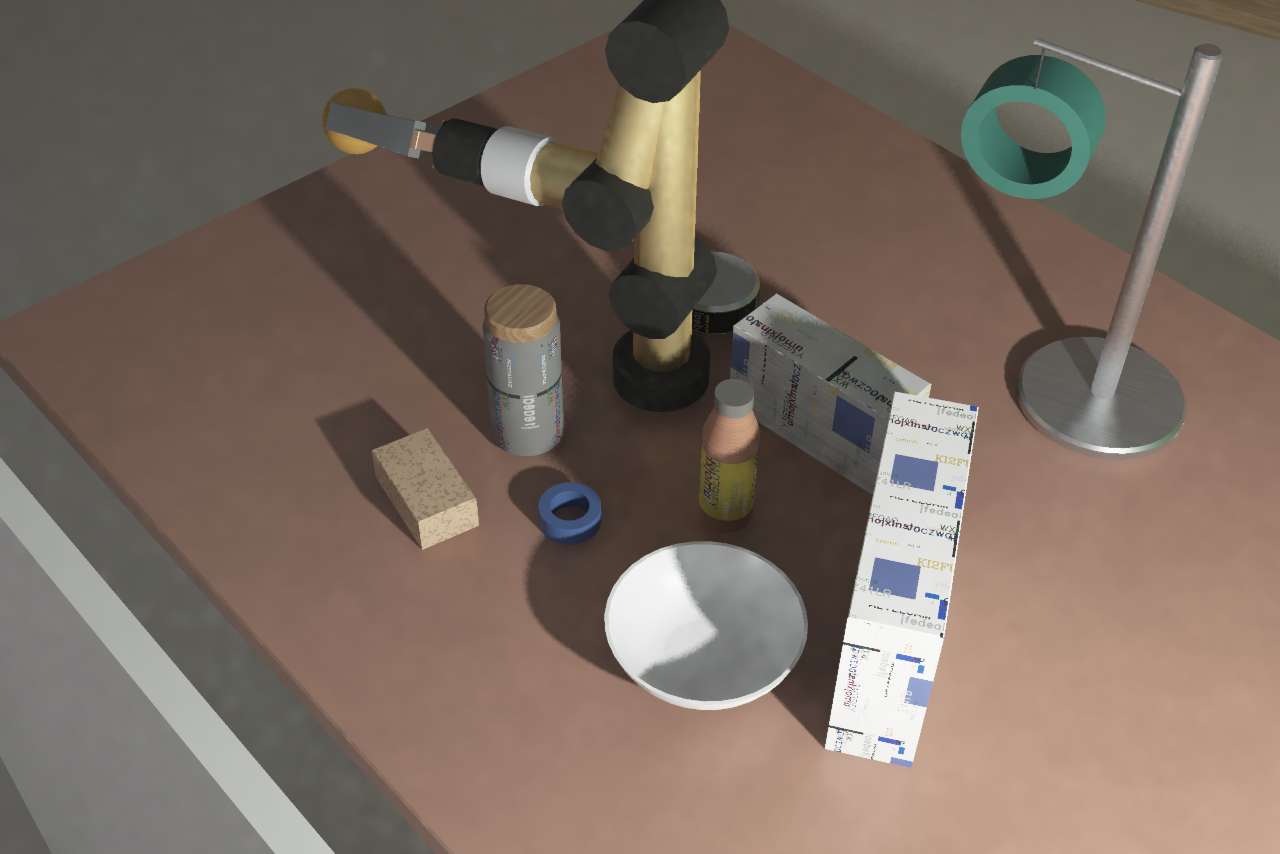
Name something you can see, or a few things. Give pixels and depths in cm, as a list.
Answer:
- box (425, 488): 124.5 cm
- jar (523, 369): 123.7 cm

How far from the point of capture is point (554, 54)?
10.448 ft

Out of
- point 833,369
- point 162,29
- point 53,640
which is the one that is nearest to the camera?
point 53,640

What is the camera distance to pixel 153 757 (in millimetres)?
842

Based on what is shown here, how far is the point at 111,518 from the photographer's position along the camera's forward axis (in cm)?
230.4

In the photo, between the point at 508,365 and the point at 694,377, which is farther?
the point at 694,377

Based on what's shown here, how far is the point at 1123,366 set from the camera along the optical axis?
1381 mm

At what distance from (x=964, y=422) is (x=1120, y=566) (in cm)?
21.6

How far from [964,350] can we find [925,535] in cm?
39.9

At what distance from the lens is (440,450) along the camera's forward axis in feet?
4.180

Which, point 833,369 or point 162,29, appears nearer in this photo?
point 833,369

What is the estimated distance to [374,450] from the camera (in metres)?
1.273

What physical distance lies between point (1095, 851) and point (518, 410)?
55.2 centimetres

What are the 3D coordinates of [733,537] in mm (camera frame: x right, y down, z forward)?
(76, 89, 1257)

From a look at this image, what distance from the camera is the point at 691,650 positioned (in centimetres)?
117.4

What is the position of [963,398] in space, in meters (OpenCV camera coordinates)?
(0.286, -0.025, 1.371)

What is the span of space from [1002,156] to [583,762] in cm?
59.7

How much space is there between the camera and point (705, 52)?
112.1 cm
